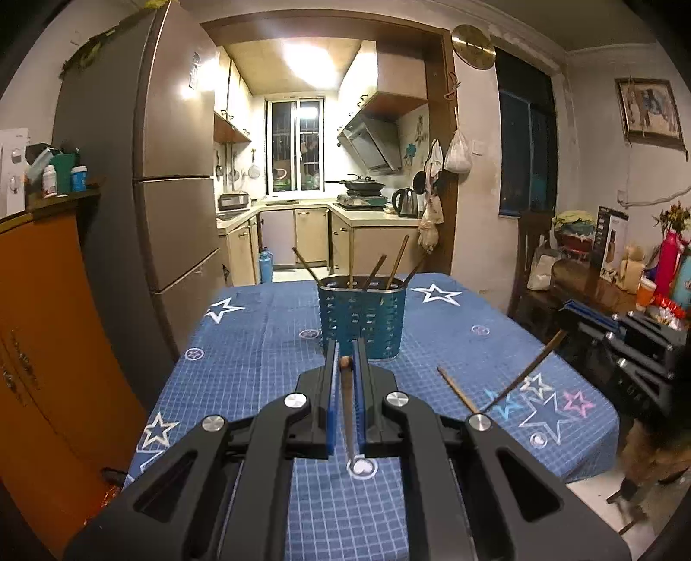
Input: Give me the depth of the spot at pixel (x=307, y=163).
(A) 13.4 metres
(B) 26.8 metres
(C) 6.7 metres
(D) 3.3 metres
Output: D
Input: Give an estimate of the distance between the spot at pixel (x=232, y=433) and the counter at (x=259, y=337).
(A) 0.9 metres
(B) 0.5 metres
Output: B
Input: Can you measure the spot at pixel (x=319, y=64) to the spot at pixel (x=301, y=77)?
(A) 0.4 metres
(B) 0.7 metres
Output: A
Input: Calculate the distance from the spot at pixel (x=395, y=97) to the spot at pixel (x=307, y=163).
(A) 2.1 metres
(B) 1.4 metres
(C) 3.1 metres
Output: A
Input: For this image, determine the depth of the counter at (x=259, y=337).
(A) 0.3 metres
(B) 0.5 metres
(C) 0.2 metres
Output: B
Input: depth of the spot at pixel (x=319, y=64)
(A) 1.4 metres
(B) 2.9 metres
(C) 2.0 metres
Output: C
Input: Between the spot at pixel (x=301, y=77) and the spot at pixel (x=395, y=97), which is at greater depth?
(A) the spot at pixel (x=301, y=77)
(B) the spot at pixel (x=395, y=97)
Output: A
